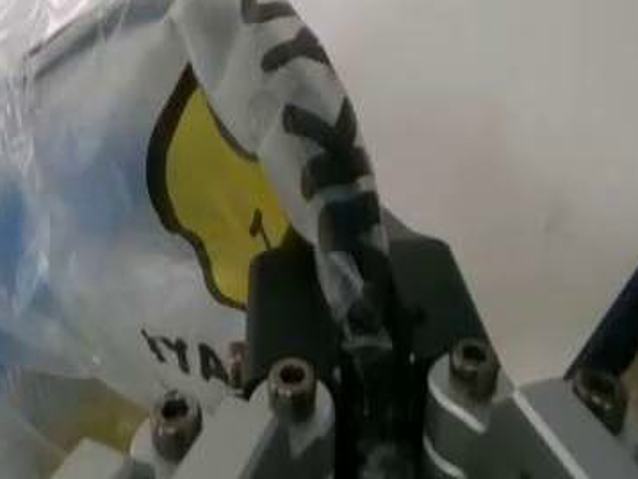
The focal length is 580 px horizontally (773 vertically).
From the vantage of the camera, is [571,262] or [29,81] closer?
[29,81]

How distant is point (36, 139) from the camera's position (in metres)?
0.15

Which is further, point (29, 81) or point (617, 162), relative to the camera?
point (617, 162)

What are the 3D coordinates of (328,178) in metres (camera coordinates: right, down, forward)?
(0.002, -0.009, 0.109)

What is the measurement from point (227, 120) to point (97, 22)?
4.0 centimetres

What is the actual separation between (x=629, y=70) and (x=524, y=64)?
10.1 centimetres

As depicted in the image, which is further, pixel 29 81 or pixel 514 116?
pixel 514 116

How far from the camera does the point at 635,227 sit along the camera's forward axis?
0.52 metres

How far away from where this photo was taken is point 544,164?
18.40 inches

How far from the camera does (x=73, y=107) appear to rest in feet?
0.47

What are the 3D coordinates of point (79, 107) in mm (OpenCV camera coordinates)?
(-62, -25, 143)

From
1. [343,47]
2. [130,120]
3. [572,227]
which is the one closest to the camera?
[130,120]

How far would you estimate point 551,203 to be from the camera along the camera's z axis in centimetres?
47.9

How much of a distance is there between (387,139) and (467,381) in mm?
336

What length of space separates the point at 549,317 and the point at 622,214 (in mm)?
90

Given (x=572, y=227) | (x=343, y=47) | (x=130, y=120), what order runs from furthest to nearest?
1. (x=572, y=227)
2. (x=343, y=47)
3. (x=130, y=120)

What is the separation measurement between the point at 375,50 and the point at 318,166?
0.31m

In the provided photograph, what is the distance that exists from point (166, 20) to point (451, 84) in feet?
1.09

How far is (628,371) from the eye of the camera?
22.45 inches

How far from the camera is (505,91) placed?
441 mm

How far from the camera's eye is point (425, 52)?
41.5 centimetres

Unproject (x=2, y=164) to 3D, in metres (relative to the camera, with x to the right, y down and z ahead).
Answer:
(-0.090, -0.016, 0.155)

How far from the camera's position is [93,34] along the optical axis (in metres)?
0.13
